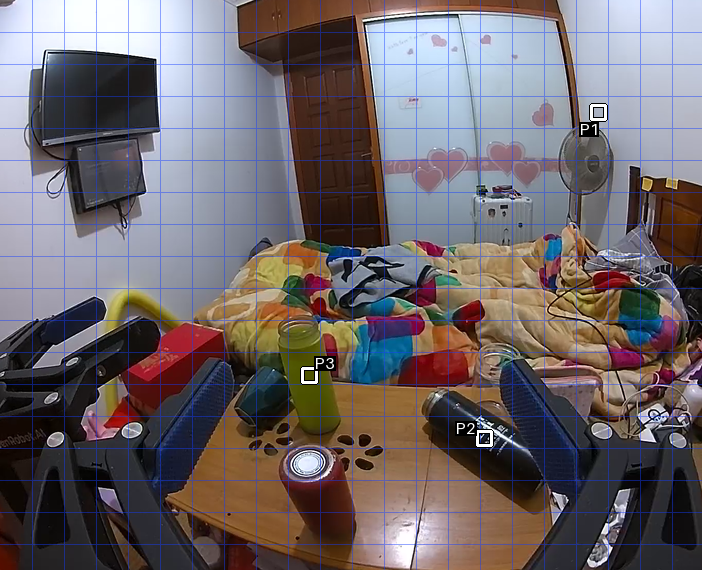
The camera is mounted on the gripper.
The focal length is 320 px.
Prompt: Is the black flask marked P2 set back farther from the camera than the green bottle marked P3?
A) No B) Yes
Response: A)

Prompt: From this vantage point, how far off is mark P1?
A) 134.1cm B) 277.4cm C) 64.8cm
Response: A)

